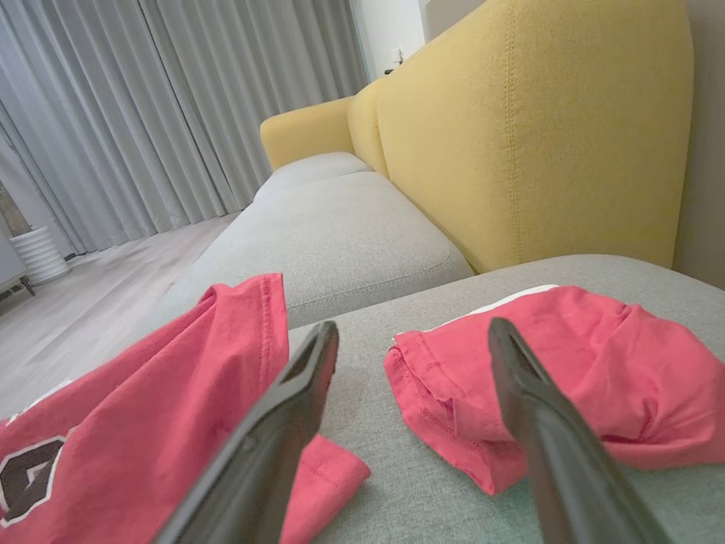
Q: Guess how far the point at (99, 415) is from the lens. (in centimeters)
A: 22.4 centimeters.
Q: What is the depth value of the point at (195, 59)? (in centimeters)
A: Somewhere near 318.1 centimeters.
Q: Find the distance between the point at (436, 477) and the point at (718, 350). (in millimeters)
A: About 210 millimeters, straight-line.
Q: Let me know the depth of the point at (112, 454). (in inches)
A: Roughly 8.4 inches.
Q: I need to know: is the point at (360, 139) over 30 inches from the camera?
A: yes
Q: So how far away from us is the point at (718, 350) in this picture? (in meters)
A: It's 0.215 meters away.
